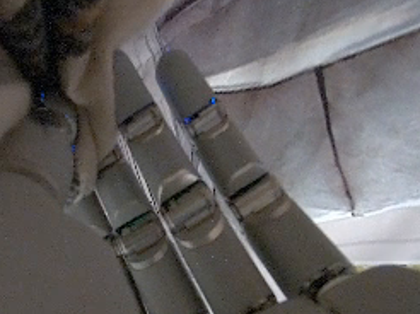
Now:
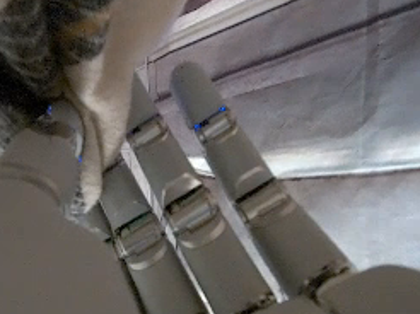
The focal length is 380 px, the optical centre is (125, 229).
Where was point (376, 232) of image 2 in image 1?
out of view
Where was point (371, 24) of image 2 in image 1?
out of view
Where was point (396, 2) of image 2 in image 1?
out of view
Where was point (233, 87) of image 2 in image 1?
out of view
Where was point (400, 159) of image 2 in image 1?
out of view
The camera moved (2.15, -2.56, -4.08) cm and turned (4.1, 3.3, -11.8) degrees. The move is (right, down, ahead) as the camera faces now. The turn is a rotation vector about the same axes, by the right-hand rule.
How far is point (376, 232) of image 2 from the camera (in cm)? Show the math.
Match in image 1: out of view, so can't triangulate
Depth ~ 35.2 cm
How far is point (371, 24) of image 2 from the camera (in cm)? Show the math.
Match in image 1: out of view, so can't triangulate
Depth ~ 33.4 cm
